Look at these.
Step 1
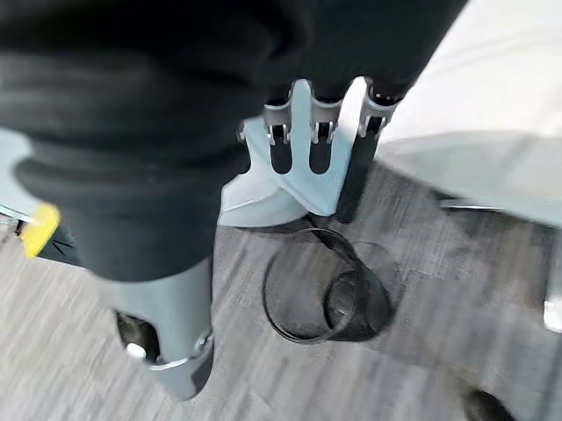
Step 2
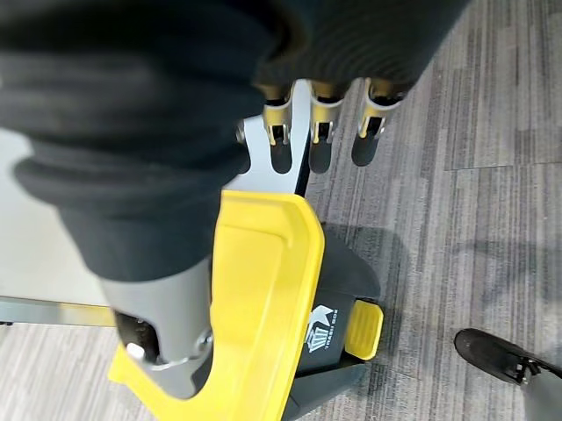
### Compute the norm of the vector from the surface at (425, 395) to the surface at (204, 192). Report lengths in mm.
Approximately 674 millimetres

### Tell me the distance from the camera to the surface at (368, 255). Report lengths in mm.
Approximately 672 millimetres

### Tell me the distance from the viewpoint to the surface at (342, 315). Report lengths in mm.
Approximately 461 millimetres

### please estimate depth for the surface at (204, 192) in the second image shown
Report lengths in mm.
Approximately 63 millimetres

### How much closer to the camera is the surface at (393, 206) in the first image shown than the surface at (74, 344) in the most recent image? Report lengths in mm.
522 millimetres

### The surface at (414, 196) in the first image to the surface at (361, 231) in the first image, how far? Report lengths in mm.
Approximately 163 millimetres

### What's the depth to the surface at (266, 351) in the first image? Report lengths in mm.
Approximately 790 millimetres

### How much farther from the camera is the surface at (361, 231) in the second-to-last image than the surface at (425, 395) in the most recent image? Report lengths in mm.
232 millimetres

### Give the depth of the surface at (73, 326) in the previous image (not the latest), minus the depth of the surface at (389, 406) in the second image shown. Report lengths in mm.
781 millimetres

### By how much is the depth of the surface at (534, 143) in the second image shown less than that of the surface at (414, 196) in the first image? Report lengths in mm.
176 millimetres

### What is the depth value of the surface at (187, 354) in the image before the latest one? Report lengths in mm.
Approximately 75 millimetres

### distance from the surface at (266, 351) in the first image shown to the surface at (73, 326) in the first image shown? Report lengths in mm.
Approximately 1100 millimetres

